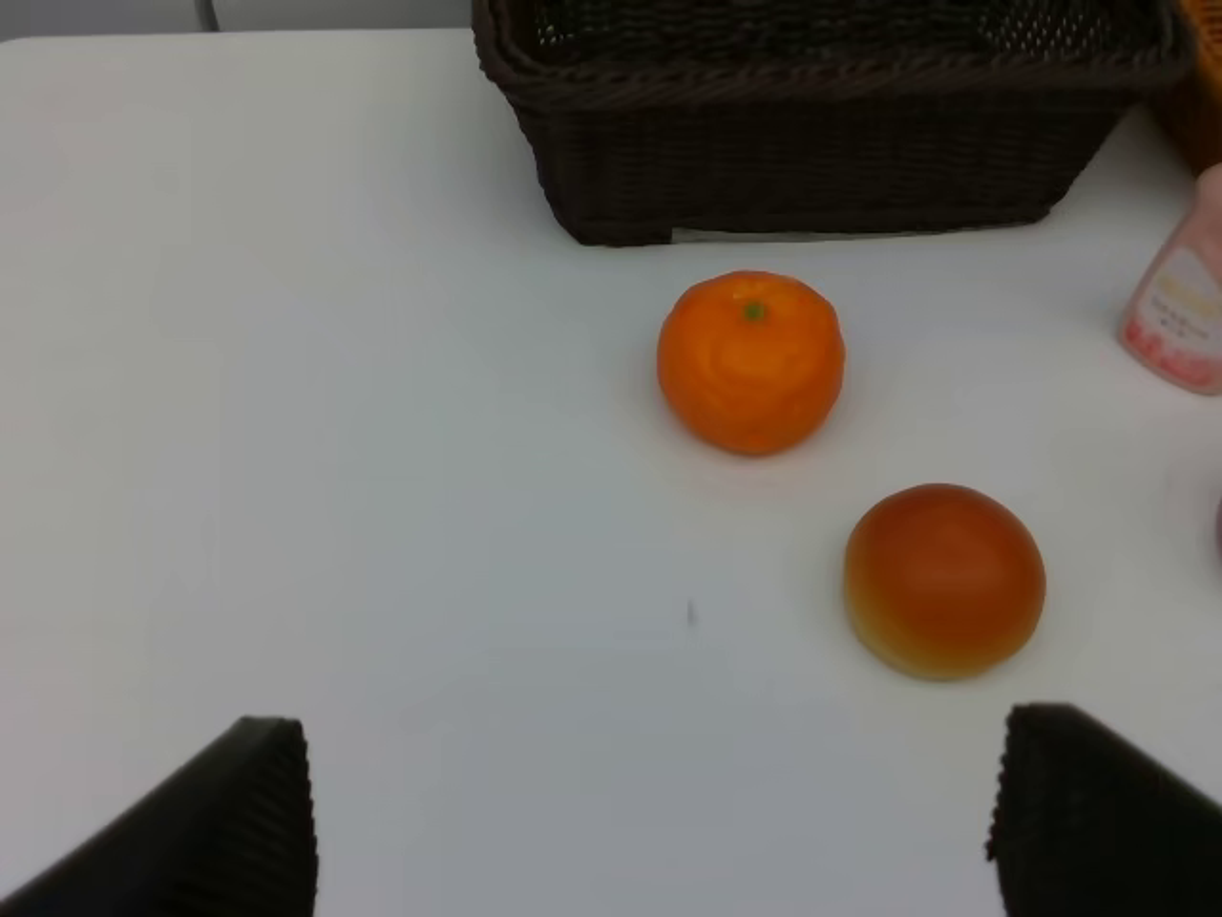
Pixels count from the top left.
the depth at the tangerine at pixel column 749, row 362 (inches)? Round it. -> about 16in
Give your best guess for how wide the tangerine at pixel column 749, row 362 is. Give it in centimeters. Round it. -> about 7cm
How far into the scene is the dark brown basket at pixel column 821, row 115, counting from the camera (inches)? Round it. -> about 17in
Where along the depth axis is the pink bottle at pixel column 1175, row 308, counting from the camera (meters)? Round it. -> about 0.44m
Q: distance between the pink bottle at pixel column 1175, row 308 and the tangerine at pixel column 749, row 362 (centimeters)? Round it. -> about 16cm
